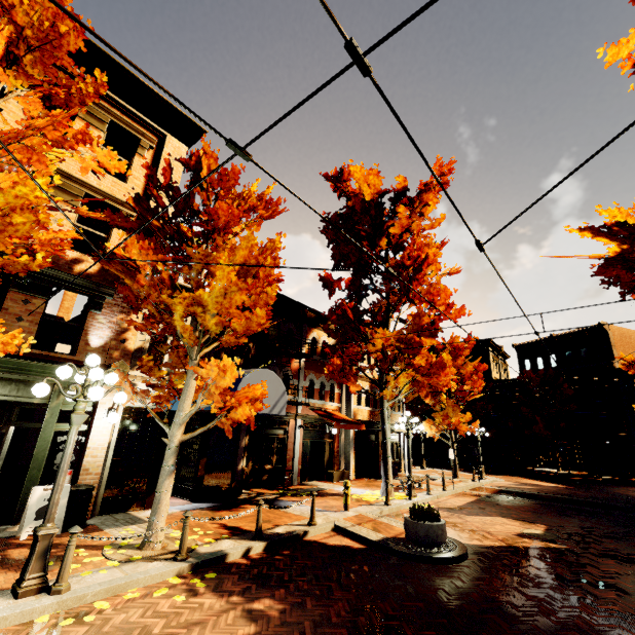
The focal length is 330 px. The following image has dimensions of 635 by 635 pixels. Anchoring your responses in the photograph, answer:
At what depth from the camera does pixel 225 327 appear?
9.81 m

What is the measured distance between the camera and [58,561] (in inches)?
246

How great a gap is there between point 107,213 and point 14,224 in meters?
3.61

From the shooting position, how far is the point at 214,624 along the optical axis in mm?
4724

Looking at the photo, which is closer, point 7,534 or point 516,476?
point 7,534

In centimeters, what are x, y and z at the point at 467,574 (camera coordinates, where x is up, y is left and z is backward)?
(-540, -314, -689)

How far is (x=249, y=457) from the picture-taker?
48.9 feet

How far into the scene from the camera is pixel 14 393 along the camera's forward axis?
27.2 feet

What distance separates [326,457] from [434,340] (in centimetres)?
973

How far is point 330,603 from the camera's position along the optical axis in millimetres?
5446

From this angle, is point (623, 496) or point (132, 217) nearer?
point (132, 217)

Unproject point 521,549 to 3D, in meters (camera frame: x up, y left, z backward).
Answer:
(-6.16, -5.42, -8.73)

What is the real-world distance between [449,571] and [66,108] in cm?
1291

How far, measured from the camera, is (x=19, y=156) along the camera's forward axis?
5.71m

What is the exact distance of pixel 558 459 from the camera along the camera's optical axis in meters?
32.6

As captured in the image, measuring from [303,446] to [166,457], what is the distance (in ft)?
36.6

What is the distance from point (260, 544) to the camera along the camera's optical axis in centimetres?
763

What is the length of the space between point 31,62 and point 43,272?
487 centimetres

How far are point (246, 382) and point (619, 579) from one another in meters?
9.57

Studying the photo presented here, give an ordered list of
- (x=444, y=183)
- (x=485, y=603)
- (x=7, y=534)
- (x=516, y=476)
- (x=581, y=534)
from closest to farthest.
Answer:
(x=485, y=603), (x=7, y=534), (x=581, y=534), (x=444, y=183), (x=516, y=476)

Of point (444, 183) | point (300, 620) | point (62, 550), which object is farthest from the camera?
point (444, 183)

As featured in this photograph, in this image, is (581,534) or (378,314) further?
(378,314)

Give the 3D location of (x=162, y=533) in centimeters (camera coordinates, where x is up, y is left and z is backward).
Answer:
(-472, 337, -718)
